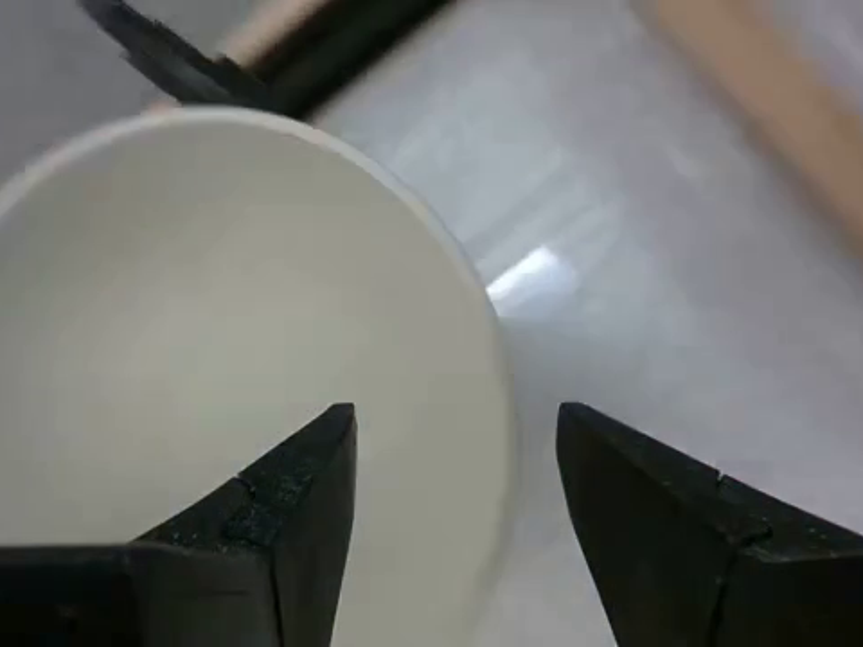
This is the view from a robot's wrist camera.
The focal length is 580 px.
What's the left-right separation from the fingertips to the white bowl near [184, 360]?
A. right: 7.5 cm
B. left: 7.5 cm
B.
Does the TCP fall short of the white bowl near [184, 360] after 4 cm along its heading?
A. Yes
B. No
A.
